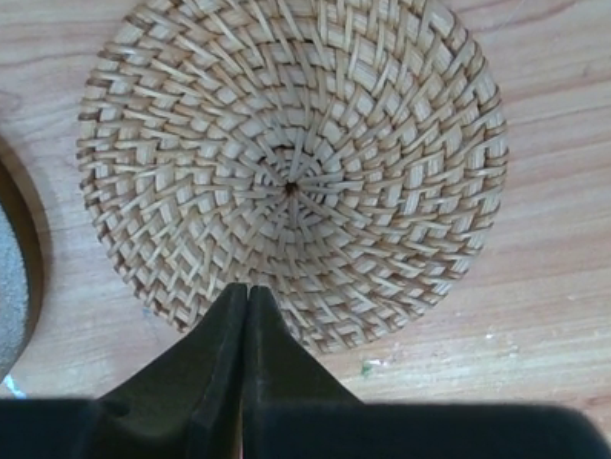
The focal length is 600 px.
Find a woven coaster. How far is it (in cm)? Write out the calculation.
Position in the image: (293, 131)
Endpoints: (80, 113), (502, 176)
Apparent size = sqrt((502 - 80)^2 + (176 - 113)^2) = 427 px
Physical size: about 10.5 cm
Depth = focal length * physical size / apparent size = 600 * 10.5 / 427 = 14.8 cm
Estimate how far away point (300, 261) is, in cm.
15.8
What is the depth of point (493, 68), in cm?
14.2
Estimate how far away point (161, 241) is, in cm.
15.6
